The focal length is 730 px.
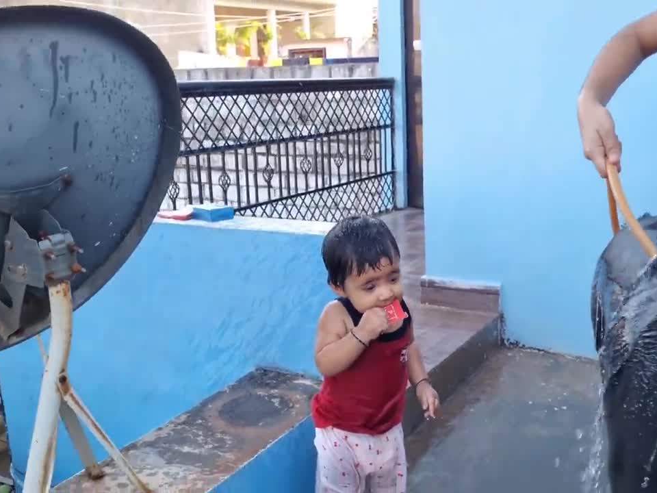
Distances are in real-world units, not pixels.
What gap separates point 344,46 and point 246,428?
22.5 meters

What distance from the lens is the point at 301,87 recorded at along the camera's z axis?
16.8 ft

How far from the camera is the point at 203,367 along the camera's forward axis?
309 cm

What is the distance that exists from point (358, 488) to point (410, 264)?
2.55 meters

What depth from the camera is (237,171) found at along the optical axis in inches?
190

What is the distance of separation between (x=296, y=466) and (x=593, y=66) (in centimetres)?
141

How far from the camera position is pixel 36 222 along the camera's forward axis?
1366mm

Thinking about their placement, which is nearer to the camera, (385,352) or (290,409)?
(385,352)

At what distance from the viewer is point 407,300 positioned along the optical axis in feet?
12.2

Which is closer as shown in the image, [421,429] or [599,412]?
[599,412]

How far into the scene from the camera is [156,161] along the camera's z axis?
1638 millimetres

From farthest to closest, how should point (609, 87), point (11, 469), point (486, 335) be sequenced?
1. point (11, 469)
2. point (486, 335)
3. point (609, 87)

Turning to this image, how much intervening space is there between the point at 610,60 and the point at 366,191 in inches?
187

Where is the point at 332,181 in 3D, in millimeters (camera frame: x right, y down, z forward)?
(38, -548, 6163)

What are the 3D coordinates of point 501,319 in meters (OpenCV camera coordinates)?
(0.79, 0.33, 3.33)

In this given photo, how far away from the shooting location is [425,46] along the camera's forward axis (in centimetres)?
333

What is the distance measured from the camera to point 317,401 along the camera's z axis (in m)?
2.06

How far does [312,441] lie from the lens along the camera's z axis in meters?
2.28

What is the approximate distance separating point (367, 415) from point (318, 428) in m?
0.15

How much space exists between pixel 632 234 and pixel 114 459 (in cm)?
132

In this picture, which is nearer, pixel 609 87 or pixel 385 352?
pixel 609 87

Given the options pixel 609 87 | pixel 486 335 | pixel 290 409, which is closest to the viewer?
pixel 609 87

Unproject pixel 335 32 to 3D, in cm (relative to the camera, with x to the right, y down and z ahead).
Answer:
(33, -967, 3323)
